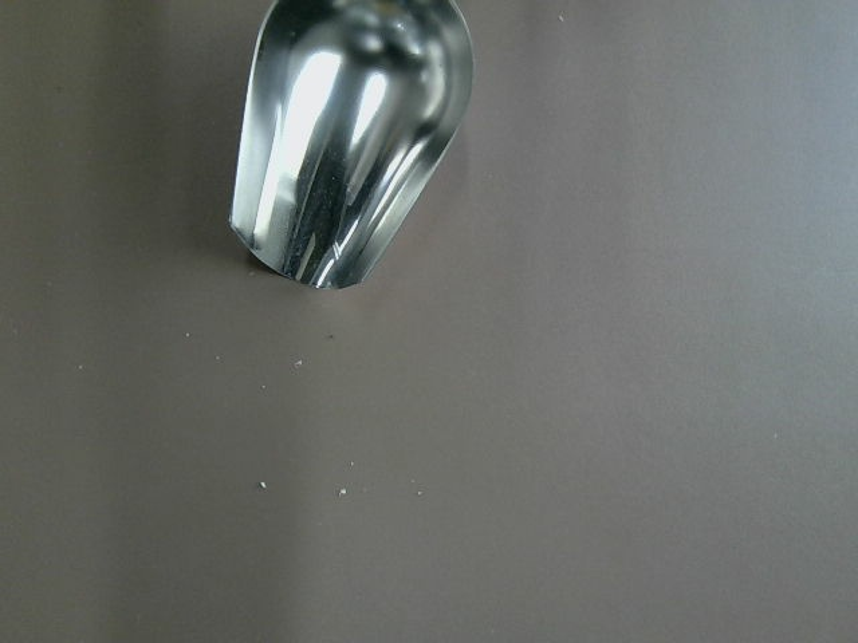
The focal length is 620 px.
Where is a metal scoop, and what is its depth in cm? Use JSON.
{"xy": [351, 133], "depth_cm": 28.6}
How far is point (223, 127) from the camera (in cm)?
30.9
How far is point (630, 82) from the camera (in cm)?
31.7
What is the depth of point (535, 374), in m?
0.313
